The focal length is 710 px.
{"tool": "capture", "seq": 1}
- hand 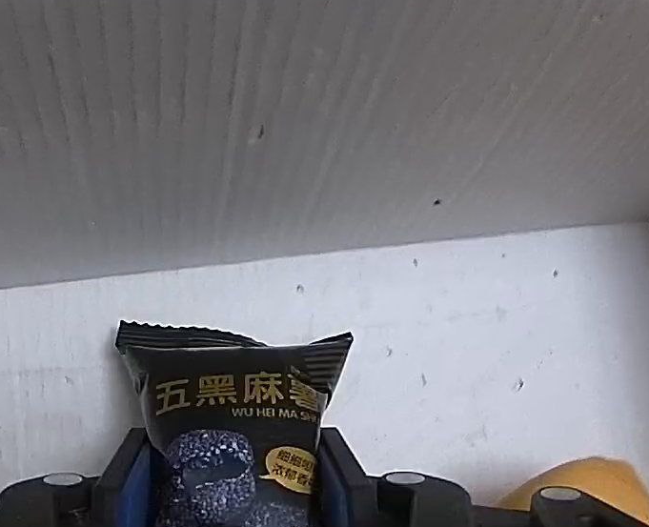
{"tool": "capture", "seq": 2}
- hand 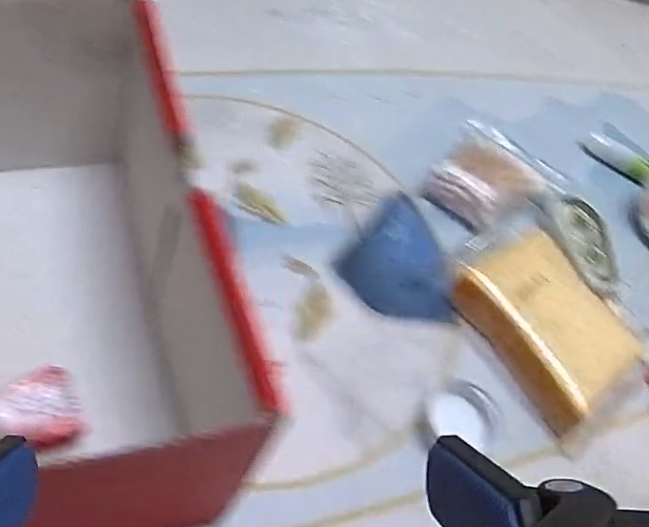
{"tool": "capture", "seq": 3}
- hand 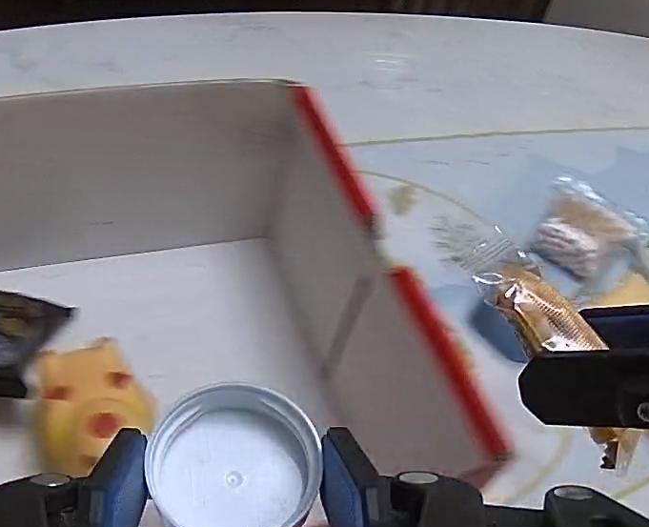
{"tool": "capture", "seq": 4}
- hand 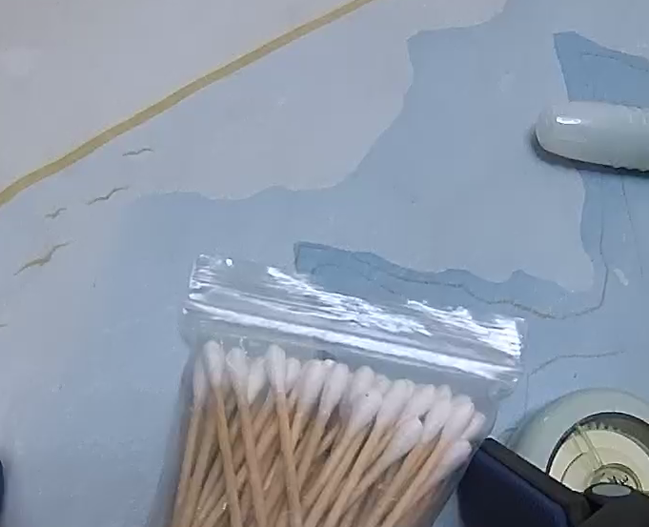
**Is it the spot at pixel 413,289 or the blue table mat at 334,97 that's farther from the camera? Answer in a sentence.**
Checking the spot at pixel 413,289 against the blue table mat at 334,97, the farther from the camera turns out to be the blue table mat at 334,97.

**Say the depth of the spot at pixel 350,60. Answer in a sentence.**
The distance from the camera to the spot at pixel 350,60 is 0.222 m.

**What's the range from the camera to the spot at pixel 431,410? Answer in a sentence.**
The range from the camera to the spot at pixel 431,410 is 0.149 m.

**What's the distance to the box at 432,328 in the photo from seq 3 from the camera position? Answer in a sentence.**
From the look of it, the box at 432,328 in the photo from seq 3 is 0.262 m from the camera.

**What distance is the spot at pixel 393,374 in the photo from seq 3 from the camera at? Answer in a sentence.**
The camera is separated from the spot at pixel 393,374 in the photo from seq 3 by 0.291 m.

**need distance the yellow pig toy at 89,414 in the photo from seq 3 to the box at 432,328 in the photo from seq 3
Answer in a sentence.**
The Euclidean distance from the yellow pig toy at 89,414 in the photo from seq 3 to the box at 432,328 in the photo from seq 3 measures 0.134 m.

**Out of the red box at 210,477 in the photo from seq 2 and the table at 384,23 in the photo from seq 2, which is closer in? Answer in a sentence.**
Looking at the red box at 210,477 in the photo from seq 2 and the table at 384,23 in the photo from seq 2, the camera sits closer to the red box.

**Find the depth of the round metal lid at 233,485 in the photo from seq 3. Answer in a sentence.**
The round metal lid at 233,485 in the photo from seq 3 has a depth from the camera of 0.146 m.

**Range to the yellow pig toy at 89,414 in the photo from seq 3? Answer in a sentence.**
The yellow pig toy at 89,414 in the photo from seq 3 sits 0.259 m from the camera.

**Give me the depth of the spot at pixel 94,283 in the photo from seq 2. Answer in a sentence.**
Relative to the camera, the spot at pixel 94,283 in the photo from seq 2 sits at a depth of 0.326 m.

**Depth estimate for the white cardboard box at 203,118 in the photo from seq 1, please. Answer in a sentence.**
From the look of it, the white cardboard box at 203,118 in the photo from seq 1 is 0.129 m from the camera.

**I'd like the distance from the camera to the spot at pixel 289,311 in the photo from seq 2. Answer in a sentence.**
Seen from the camera, the spot at pixel 289,311 in the photo from seq 2 lies at a depth of 0.354 m.

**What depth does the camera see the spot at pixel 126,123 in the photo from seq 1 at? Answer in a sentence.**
Looking through the camera, the spot at pixel 126,123 in the photo from seq 1 is about 0.125 m away.

